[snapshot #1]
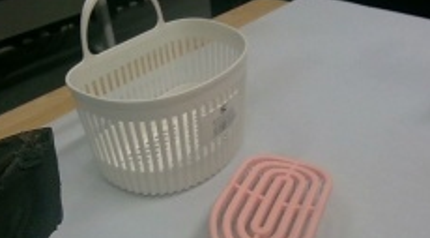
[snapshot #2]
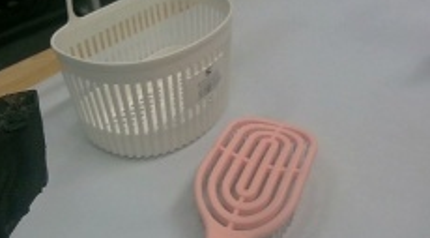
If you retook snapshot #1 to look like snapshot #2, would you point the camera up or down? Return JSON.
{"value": "down"}
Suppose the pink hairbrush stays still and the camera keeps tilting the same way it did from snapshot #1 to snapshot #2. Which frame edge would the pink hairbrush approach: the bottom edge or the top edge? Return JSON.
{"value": "the top edge"}
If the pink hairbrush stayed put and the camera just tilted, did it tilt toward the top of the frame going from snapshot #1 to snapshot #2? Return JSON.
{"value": "no"}
